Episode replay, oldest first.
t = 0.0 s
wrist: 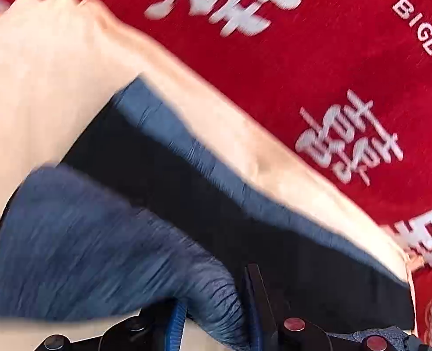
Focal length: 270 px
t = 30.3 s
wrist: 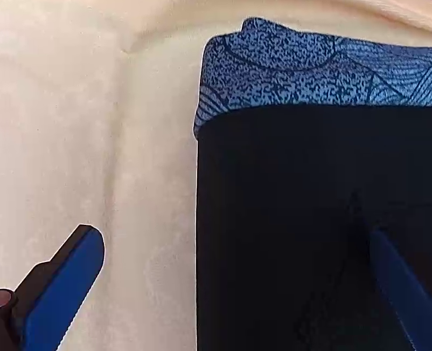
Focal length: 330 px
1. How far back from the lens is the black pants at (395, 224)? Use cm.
11.4cm
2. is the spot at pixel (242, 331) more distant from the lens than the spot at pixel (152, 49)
no
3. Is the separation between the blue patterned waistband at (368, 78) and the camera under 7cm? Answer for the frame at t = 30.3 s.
no
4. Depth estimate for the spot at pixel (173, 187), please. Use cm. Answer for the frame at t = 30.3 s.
19.5cm
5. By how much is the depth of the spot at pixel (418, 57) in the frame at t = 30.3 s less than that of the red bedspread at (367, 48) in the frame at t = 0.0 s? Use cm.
17.7cm
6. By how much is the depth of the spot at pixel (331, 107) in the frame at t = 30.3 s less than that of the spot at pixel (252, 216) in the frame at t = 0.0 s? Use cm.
23.8cm
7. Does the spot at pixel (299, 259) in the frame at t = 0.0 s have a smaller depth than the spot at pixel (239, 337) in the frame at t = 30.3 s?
no
